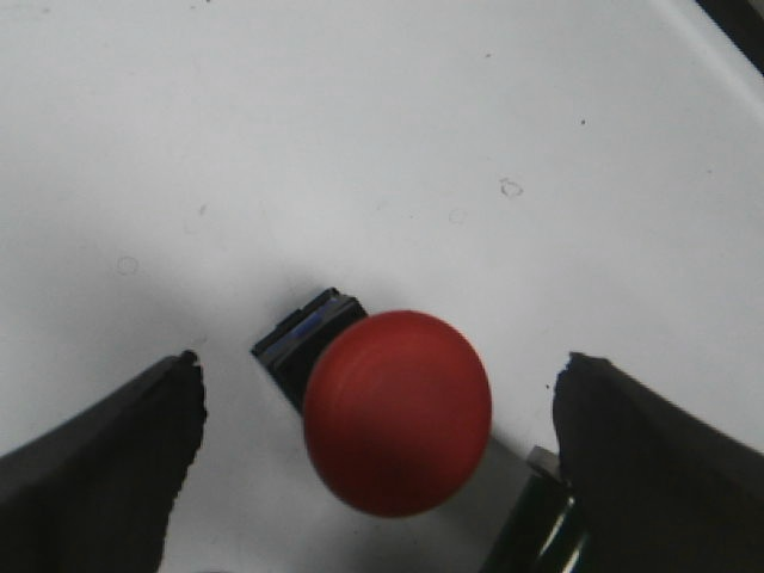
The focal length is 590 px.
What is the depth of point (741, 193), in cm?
24.9
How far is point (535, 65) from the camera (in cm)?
21.9
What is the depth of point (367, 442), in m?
0.112
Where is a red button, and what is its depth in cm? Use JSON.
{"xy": [396, 408], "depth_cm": 11.4}
